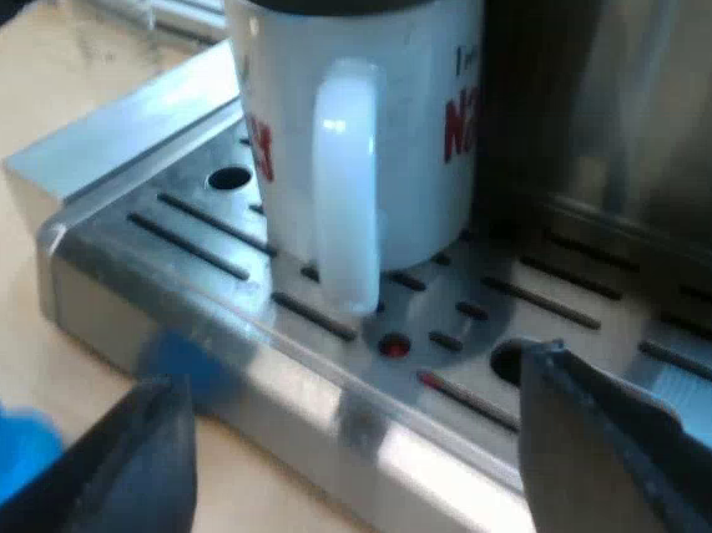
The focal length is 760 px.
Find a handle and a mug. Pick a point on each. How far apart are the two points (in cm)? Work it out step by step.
Handle: pixel (347, 100), depth ≈ 19.9 cm
Mug: pixel (354, 31), depth ≈ 20.8 cm
Difference in the image plane ≈ 2.0 cm
Depth difference = 20.8 - 19.9 = 0.9 cm
Distance = sqrt(difference in the image plane^2 + depth difference^2) = sqrt(2.0^2 + 0.9^2) = 2.2 cm
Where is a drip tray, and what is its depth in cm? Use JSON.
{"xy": [390, 407], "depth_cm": 23.1}
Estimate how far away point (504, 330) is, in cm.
24.9
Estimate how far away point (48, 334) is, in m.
0.344
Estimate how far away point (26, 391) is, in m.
0.319
